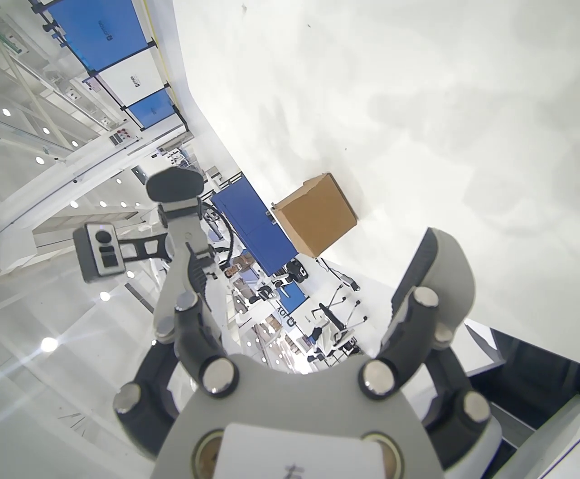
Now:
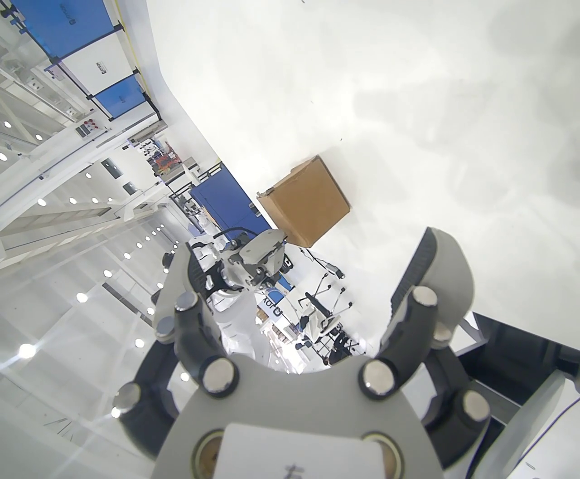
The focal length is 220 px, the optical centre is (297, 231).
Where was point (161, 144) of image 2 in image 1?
[187, 154]
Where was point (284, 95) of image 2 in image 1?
[298, 108]
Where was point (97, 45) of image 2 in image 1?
[132, 60]
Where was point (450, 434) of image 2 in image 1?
on the gripper
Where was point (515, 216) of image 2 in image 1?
[521, 226]
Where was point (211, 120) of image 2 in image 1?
[232, 131]
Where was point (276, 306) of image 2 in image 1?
[290, 316]
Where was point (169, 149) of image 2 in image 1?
[194, 159]
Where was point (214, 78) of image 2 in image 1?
[235, 92]
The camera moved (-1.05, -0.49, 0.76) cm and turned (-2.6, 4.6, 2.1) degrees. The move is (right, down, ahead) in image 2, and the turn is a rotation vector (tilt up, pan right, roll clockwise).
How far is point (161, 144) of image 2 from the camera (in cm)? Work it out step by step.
In image 1: (187, 154)
Lens distortion: too large to triangulate
Estimated depth ≈ 497.4 cm
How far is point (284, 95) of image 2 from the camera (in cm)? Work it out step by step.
In image 1: (298, 108)
Lens distortion: small
Corrected for the turn = (298, 108) rotated by (2.6, -4.6, -2.1) degrees = (275, 94)
Disparity in x = 275 - 284 = -9 px, too small to triangulate
Estimated depth ≈ 24.2 cm
